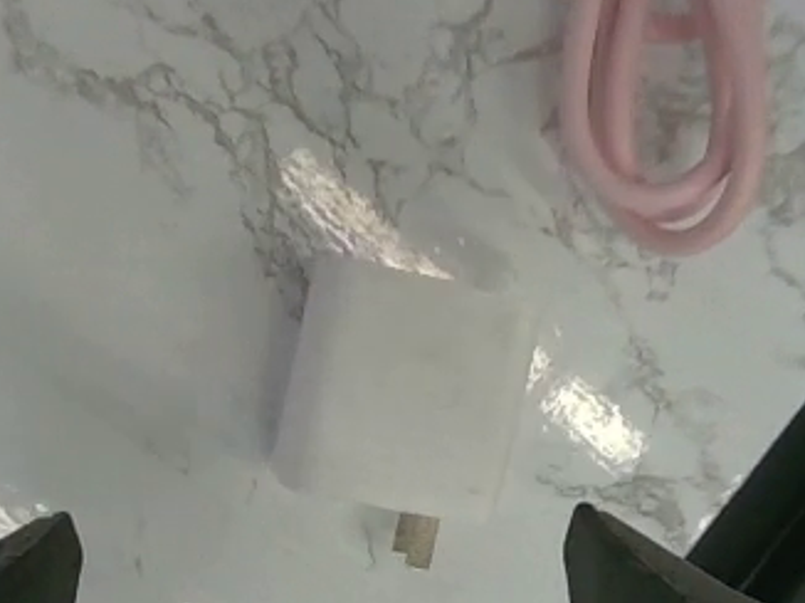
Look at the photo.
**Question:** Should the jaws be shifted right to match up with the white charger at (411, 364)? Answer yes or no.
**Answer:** yes

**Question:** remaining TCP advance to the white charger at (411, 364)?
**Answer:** roughly 2.8 in

